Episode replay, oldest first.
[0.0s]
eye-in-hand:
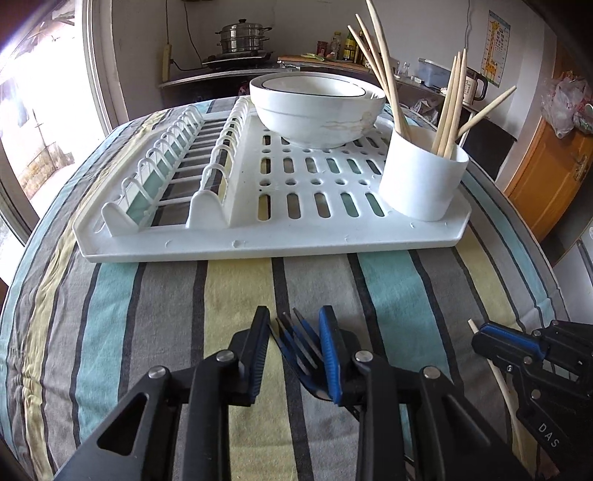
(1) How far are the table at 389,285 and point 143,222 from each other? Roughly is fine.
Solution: 0.19 metres
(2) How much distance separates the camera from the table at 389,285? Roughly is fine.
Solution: Roughly 0.14 metres from the viewpoint.
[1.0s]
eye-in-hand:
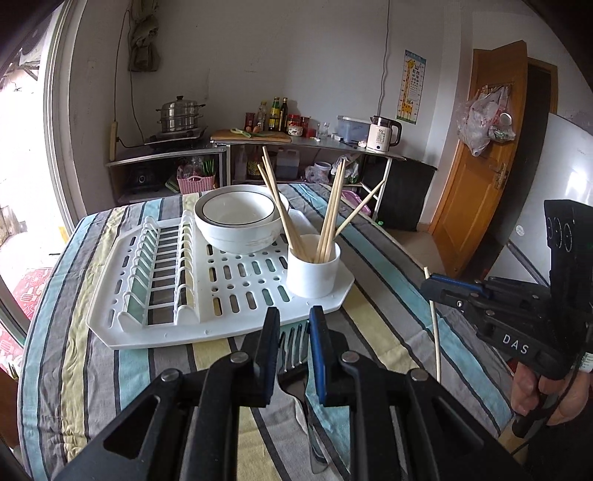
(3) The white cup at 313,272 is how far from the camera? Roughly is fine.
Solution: Estimated at 0.27 metres.
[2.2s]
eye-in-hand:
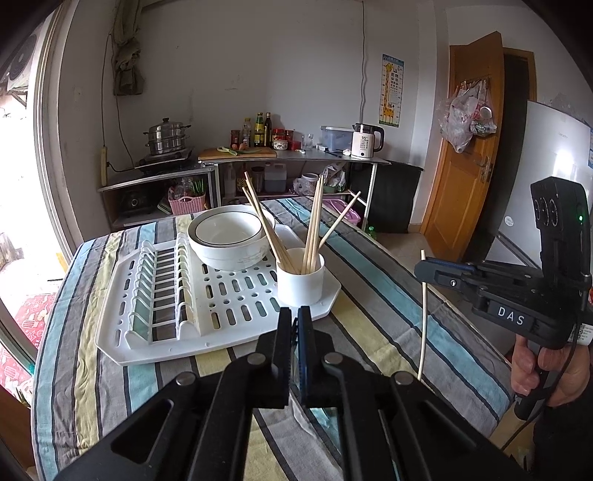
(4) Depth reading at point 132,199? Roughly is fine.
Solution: Point 132,199 sits about 1.15 metres away.
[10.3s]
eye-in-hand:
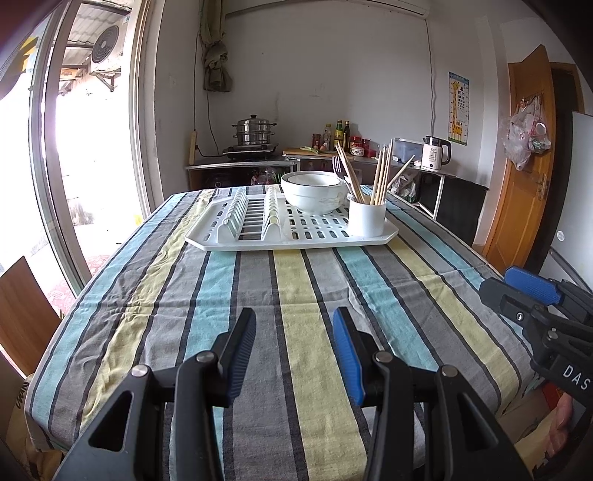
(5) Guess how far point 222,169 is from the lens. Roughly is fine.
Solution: 1.48 metres or so.
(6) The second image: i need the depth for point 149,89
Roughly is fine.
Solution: Approximately 1.03 metres.
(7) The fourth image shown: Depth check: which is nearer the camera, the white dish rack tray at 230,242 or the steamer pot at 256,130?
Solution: It's the white dish rack tray.
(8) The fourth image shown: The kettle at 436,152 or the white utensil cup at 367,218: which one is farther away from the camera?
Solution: That's the kettle.
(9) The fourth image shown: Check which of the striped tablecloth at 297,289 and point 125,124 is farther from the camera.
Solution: Point 125,124, I'd say.
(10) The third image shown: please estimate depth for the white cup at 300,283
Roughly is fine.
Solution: The depth is 0.30 metres.
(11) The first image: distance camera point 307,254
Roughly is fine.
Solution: Approximately 0.15 metres.
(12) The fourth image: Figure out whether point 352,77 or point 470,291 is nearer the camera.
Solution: Going with point 470,291.
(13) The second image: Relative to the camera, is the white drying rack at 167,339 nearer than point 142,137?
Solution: Yes.
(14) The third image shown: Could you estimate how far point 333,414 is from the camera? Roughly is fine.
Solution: The camera is 0.20 metres from point 333,414.
